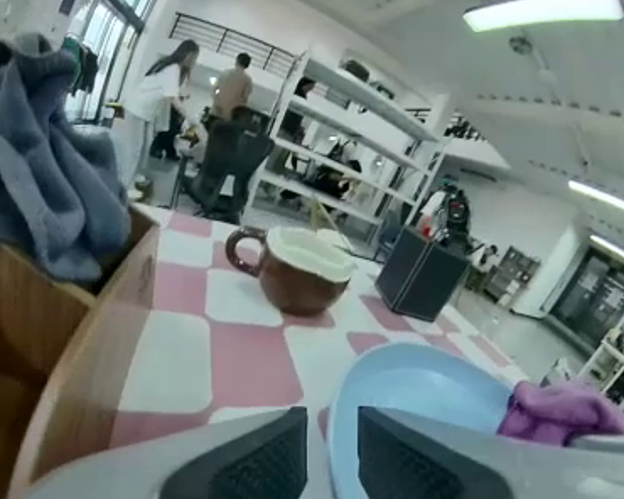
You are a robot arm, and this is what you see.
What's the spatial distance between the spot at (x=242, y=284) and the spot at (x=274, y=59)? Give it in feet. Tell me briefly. Roughly 19.1 feet.
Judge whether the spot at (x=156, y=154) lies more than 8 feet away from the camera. Yes.
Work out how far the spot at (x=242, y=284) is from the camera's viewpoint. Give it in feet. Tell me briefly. Estimated at 0.9 feet.
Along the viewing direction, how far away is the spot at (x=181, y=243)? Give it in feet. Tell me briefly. Close to 1.0 feet.
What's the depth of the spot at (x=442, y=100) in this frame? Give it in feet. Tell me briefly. Its depth is about 10.0 feet.
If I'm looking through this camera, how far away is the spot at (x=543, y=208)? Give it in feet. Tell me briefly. 12.2 feet, roughly.
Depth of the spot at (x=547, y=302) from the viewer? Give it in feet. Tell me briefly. About 12.4 feet.
